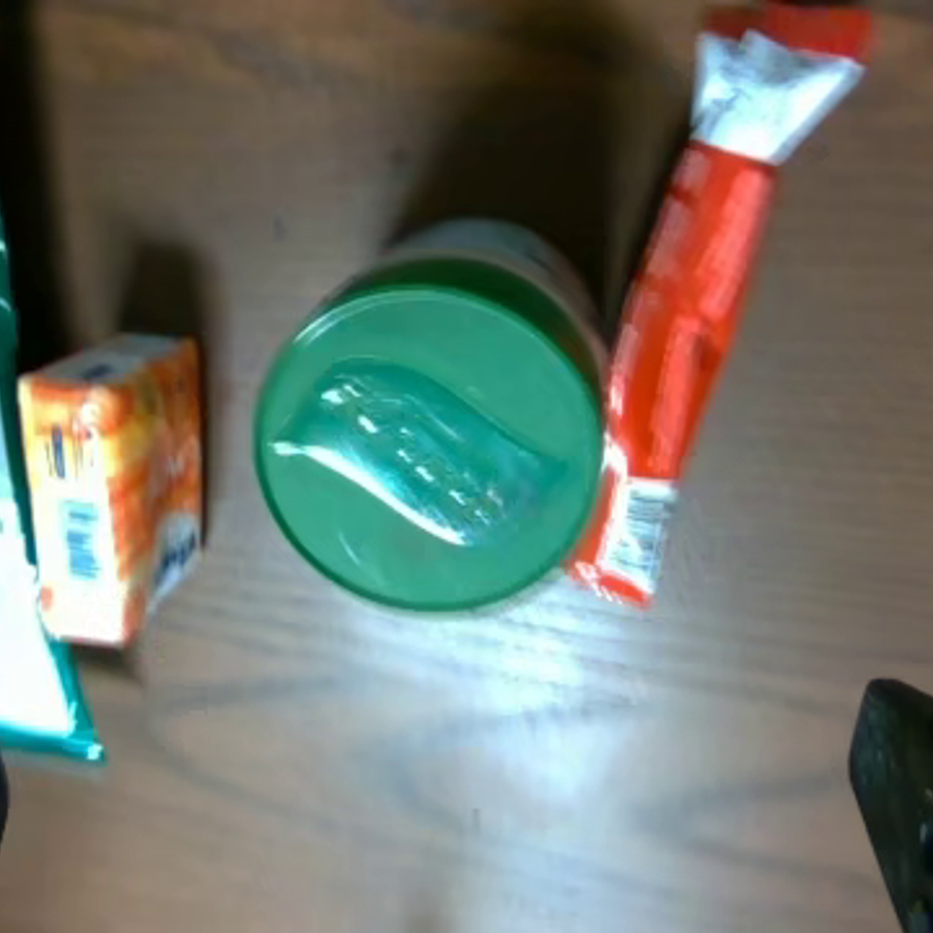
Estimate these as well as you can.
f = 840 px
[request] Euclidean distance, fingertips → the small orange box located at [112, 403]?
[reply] 14.1 centimeters
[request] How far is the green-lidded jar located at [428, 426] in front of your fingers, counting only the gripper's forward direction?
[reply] 6.8 centimeters
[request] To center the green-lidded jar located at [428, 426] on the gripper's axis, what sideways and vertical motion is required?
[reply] right 0.4 centimeters, up 1.4 centimeters
